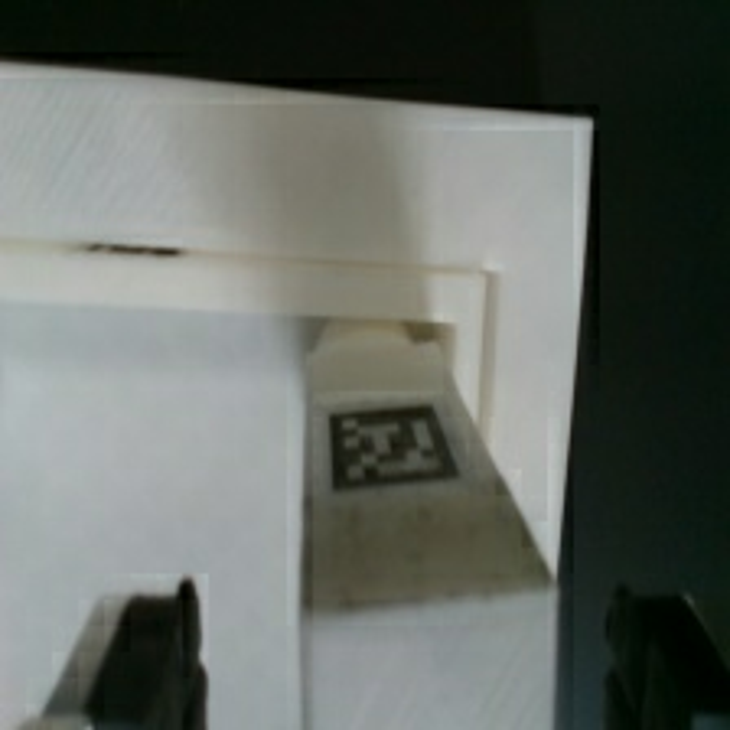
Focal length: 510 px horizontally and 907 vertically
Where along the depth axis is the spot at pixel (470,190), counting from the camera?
0.118 meters.

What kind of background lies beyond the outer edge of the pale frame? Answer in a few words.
A dark, plain background

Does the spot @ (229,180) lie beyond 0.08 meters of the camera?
Yep.

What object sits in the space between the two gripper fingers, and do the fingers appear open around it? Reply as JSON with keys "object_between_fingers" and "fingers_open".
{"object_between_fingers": "white piece with a black-and-white square marker", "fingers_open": true}

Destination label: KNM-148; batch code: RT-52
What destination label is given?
The destination label is KNM-148.

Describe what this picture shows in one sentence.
A wrist camera looks down past two dark gripper fingers at a white piece bearing a square coded marker, near the corner of a white frame against a dark background.

